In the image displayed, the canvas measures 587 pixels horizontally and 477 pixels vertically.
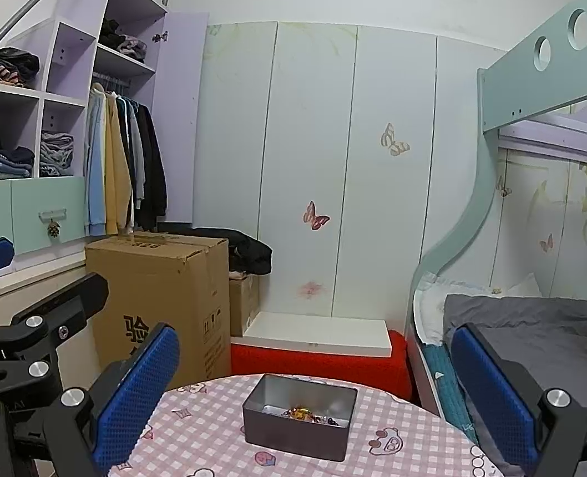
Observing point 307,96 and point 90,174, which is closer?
point 90,174

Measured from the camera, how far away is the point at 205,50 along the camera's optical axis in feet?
5.048

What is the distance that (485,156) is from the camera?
1.374m

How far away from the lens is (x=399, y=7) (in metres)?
1.361

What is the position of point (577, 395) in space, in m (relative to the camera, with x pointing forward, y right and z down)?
(0.657, 0.808, 0.465)

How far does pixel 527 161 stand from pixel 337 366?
1301mm

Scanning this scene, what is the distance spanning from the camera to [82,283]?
0.129 metres

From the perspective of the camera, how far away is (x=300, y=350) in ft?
4.500

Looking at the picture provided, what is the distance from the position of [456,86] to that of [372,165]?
1.881 ft

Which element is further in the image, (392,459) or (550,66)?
(550,66)

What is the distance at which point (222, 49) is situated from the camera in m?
1.526

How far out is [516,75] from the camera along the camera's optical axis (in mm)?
952

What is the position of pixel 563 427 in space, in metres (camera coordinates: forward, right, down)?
(0.051, 0.060, 0.044)

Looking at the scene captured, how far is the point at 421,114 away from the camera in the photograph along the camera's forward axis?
56.20 inches

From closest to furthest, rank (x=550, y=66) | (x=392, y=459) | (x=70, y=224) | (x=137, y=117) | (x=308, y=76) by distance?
(x=392, y=459) < (x=550, y=66) < (x=70, y=224) < (x=137, y=117) < (x=308, y=76)

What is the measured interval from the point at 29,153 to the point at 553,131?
2.177 meters

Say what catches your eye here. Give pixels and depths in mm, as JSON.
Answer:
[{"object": "tin", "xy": [297, 420], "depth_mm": 387}]

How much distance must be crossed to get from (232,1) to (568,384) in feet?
7.211
